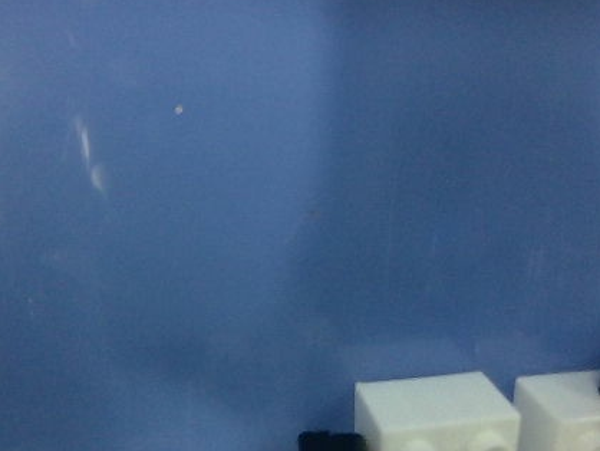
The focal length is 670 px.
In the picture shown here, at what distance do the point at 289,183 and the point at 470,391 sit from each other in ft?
0.209

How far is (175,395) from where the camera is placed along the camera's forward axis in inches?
5.89

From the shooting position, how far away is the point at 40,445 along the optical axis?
146 millimetres

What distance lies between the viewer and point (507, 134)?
0.487ft

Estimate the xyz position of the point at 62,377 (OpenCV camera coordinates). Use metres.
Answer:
(-0.052, 0.033, 0.143)

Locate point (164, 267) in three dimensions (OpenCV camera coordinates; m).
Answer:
(-0.029, 0.009, 0.141)

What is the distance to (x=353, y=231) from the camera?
147 mm

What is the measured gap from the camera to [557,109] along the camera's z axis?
0.149 metres

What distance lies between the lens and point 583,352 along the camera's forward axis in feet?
0.555

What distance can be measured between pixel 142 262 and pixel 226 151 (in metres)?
0.029

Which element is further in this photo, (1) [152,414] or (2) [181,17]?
(1) [152,414]

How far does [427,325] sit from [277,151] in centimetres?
5.5

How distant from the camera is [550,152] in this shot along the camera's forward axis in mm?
152

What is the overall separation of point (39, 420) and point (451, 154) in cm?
10.8

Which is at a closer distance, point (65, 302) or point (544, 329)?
point (65, 302)

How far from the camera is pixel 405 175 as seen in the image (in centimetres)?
14.6

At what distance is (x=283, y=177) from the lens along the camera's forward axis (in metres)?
0.141

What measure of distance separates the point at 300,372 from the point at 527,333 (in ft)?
0.186

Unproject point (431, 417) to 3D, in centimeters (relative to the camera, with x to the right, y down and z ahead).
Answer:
(2.8, 4.1, 14.3)

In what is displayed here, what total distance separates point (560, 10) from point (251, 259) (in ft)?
0.275
